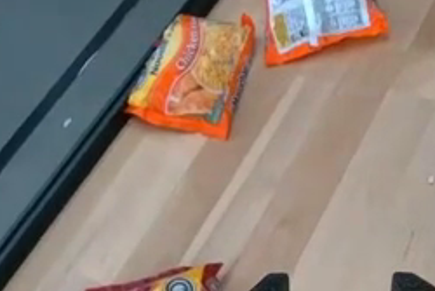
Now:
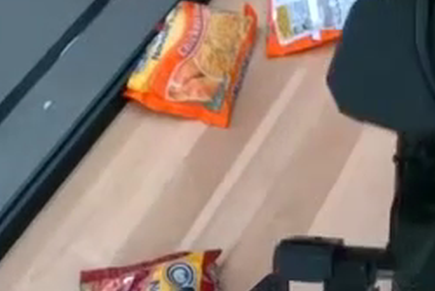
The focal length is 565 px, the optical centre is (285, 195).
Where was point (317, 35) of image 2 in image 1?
[315, 42]
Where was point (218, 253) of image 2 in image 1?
[219, 267]
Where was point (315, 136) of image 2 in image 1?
[315, 144]
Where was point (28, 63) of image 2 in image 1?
[48, 82]
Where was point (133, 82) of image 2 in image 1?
[133, 99]
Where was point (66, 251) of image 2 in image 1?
[71, 271]
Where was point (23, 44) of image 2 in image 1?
[42, 64]
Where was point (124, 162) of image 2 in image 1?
[127, 179]
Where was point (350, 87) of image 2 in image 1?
moved
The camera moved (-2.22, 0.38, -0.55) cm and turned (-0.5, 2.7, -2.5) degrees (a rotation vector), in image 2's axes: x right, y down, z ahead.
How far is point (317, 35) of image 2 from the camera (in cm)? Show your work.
Same point in image 1: (315, 42)
Lens distortion: small
Without the rotation = (315, 42) rotated by (0.5, -2.7, 2.5) degrees = (295, 38)
Parallax in x = 295 - 317 = -22 px
Pixels from centre = 295 - 285 = 10 px
Depth = (focal length * move right - pixels from centre * move ahead) / parallax = (565 * (-2.22) - 10 * (-0.55)) / (-22) = (-1254.3 - (-5.5)) / (-22) = -1248.8 / (-22) = 56.8 cm
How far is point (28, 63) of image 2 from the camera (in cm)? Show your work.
Same point in image 1: (48, 82)
Lens distortion: small
Without the rotation = (48, 82) rotated by (0.5, -2.7, 2.5) degrees = (21, 63)
Parallax in x = 21 - 28 = -7 px, too small to triangulate
Estimated depth ≈ 199.9 cm
